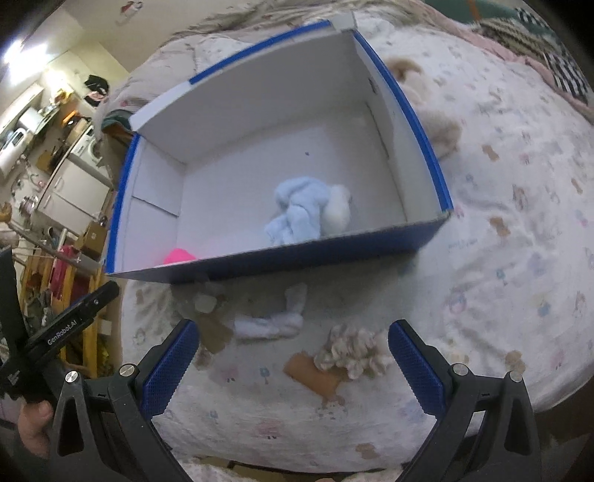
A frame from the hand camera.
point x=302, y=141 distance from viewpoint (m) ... 0.279
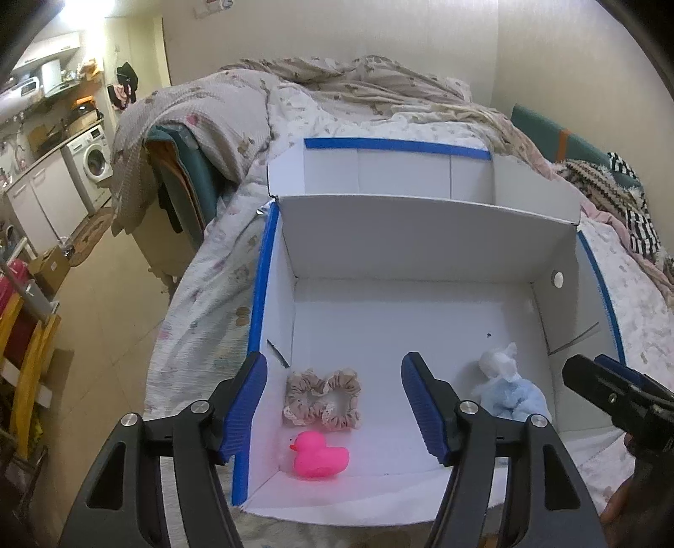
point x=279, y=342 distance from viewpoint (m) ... 0.215
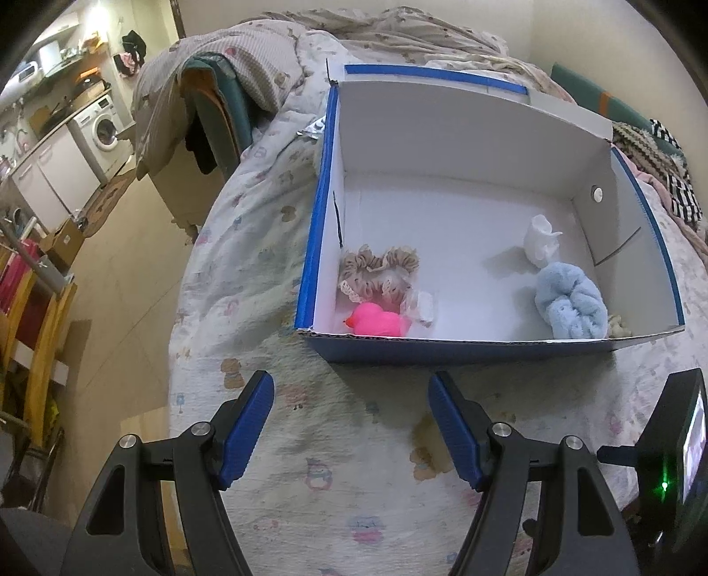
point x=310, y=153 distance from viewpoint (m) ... 0.386
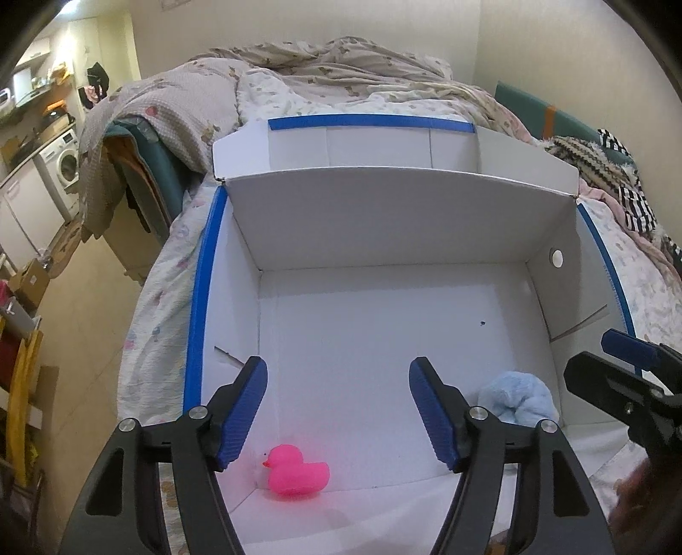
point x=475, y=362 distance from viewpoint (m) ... 0.225
